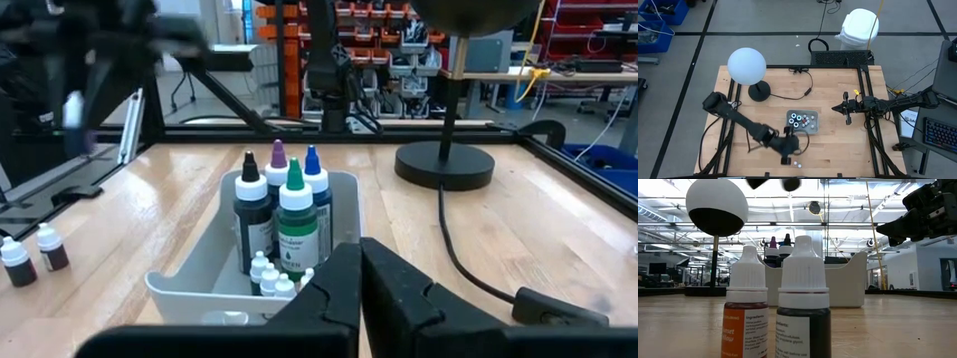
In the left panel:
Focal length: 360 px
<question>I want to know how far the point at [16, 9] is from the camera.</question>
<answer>298 mm.</answer>
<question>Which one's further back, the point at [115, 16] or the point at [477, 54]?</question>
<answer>The point at [477, 54].</answer>
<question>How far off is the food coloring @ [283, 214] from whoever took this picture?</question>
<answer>299 mm.</answer>
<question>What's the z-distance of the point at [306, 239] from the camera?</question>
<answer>306 mm.</answer>
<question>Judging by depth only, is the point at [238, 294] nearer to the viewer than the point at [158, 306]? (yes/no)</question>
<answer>No.</answer>
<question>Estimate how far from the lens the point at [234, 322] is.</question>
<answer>212 mm.</answer>
